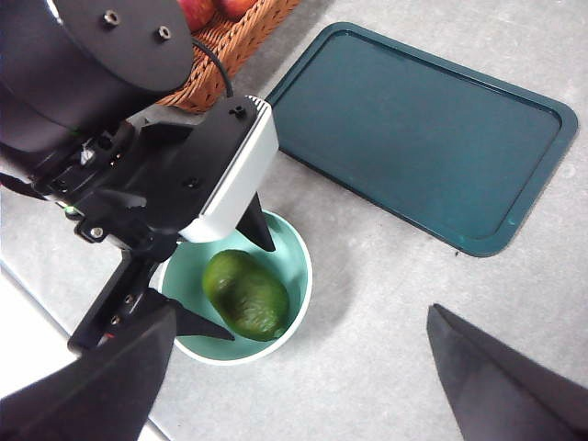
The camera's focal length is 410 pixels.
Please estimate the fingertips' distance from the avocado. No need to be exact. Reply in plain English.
Around 19 centimeters, I'd say.
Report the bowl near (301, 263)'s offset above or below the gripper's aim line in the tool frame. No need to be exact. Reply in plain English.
Go 8 centimeters down.
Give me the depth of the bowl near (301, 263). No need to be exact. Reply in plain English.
33 centimeters from the camera.
